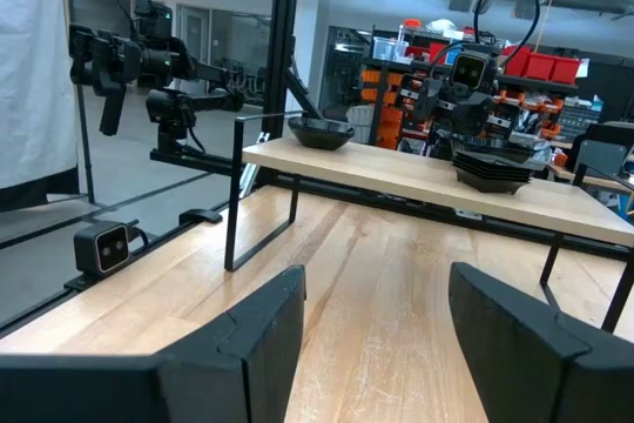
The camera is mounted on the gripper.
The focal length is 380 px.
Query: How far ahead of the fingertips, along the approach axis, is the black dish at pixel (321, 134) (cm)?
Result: Estimated 37.7 cm.
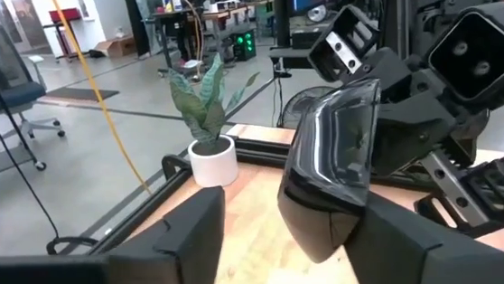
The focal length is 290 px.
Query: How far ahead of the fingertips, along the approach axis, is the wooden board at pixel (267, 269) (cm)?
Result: Estimated 22.6 cm.
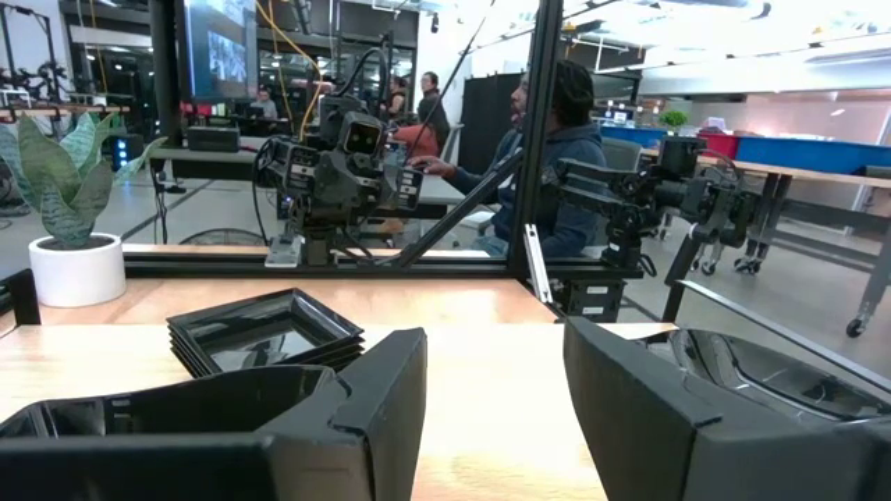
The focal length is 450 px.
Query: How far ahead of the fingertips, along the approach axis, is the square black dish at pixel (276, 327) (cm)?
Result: Estimated 9.9 cm.
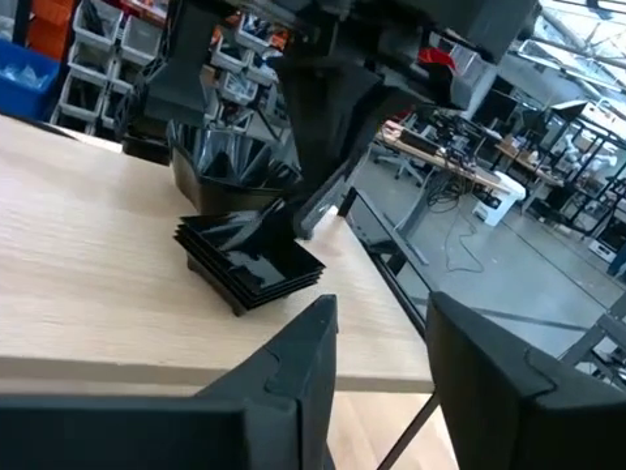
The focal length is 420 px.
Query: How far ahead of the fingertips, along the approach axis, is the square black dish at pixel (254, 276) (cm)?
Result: Estimated 10.3 cm.
